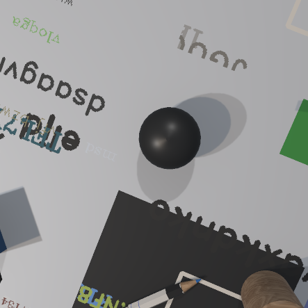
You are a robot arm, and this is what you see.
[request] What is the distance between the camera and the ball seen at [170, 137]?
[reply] 23.2cm, roughly.
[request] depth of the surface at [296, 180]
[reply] It's about 27.1cm away.
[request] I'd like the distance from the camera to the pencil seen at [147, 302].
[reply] The pencil seen at [147, 302] sits about 28.2cm away.
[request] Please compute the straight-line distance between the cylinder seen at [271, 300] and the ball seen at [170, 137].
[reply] Straight line: 13.5cm.
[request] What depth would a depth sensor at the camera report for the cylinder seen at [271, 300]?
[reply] Close to 23.1cm.
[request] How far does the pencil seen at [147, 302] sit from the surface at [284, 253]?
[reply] 12.3cm or so.
